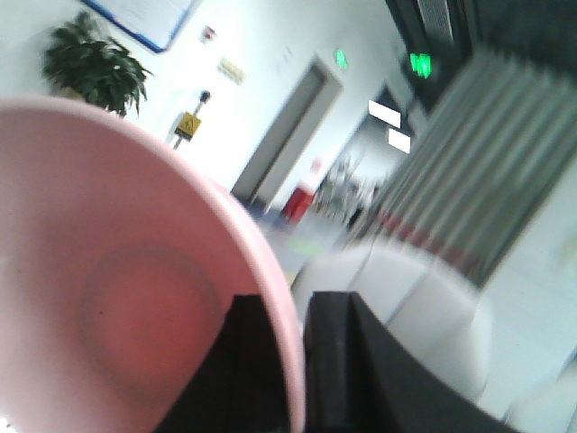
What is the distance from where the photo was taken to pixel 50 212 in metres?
0.134

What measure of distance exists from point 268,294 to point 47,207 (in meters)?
0.083

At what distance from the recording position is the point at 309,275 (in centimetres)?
100.5

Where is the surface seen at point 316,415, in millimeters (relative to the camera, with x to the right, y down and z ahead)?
(4, 36, 78)

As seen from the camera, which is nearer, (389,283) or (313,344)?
(313,344)

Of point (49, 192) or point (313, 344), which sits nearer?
point (313, 344)

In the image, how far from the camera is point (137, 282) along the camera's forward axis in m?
0.148

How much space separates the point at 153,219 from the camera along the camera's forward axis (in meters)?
0.136

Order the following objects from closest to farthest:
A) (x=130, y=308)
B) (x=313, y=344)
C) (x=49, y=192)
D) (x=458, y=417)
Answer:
1. (x=458, y=417)
2. (x=313, y=344)
3. (x=49, y=192)
4. (x=130, y=308)

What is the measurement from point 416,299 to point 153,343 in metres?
0.949

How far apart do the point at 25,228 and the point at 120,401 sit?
2.52 inches

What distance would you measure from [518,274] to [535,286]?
9.2 cm

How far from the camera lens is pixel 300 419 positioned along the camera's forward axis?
0.080 metres

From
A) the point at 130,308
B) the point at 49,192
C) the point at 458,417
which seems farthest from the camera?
the point at 130,308

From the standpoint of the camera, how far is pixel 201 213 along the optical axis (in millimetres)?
124

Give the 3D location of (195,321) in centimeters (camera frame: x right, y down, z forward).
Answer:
(-3.2, 3.8, 14.7)

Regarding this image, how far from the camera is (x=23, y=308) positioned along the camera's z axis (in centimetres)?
14.5

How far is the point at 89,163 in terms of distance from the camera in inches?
4.62

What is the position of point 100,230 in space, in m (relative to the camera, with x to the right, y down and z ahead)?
(-0.062, 0.007, 0.143)

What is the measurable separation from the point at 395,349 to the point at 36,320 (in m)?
0.121

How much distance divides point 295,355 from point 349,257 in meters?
0.963

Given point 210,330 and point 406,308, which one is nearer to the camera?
point 210,330

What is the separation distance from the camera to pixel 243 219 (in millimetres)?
100
